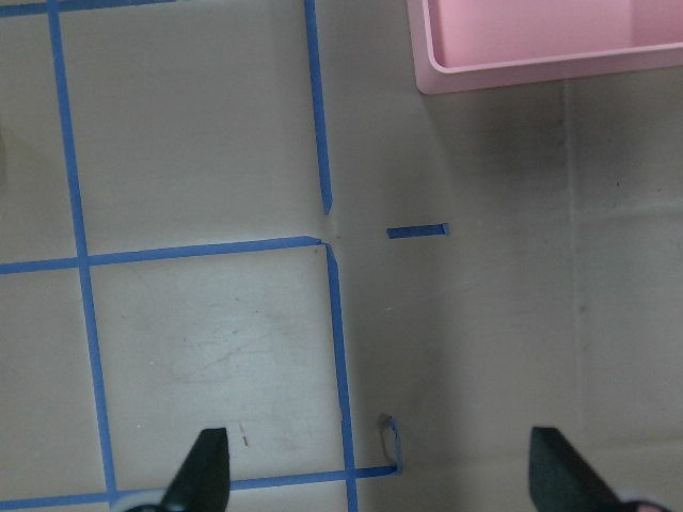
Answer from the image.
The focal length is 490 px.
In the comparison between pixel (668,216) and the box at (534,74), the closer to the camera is the box at (534,74).
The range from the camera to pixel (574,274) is 49 cm.
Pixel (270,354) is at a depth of 49 cm.
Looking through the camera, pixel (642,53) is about 40 cm away.
